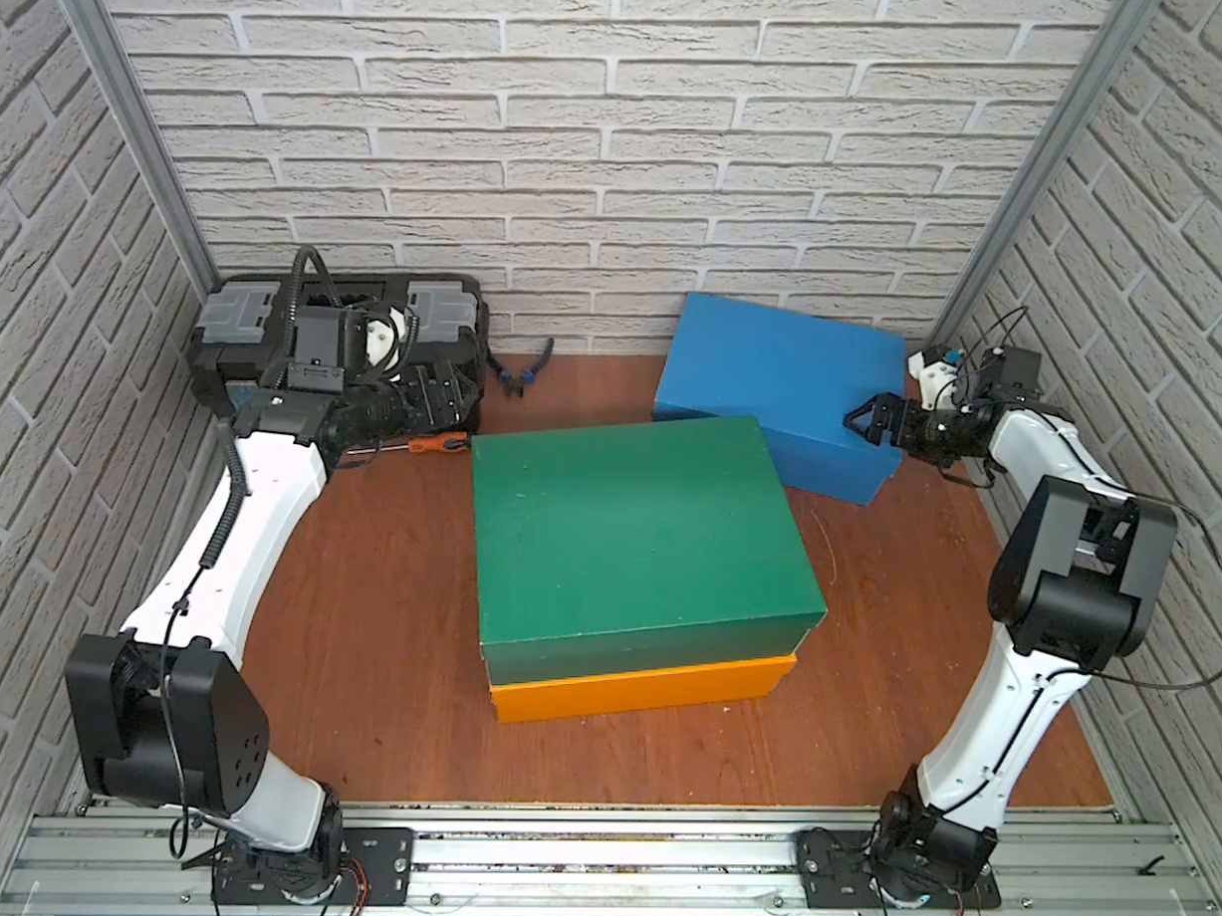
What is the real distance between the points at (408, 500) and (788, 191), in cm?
70.7
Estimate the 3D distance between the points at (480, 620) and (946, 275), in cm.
93.9
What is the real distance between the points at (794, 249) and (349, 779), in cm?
95.2
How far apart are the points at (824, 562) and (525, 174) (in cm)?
68.2
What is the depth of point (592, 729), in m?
0.853
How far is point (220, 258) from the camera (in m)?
1.115
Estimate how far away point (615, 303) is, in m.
1.190
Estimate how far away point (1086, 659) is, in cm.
56.4
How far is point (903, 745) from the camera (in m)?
0.845
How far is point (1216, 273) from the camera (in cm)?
72.8
